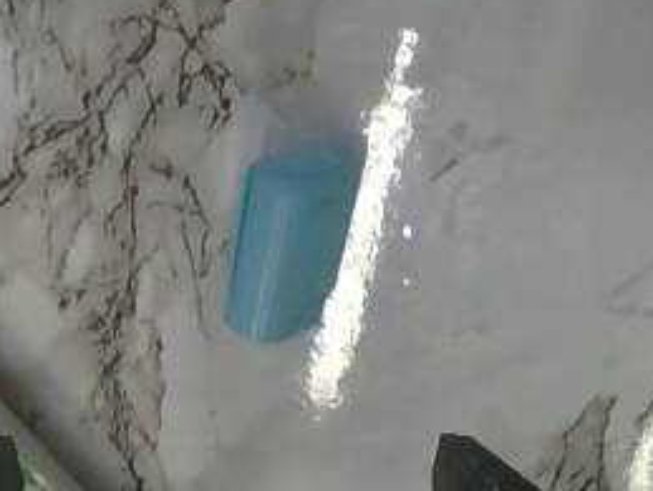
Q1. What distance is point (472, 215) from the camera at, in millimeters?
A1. 211

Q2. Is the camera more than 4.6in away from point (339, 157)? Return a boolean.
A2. True

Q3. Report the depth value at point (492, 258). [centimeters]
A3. 21.4

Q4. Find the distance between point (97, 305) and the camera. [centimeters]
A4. 24.2

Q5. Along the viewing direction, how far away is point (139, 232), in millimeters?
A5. 231

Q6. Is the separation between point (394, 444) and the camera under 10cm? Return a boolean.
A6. False

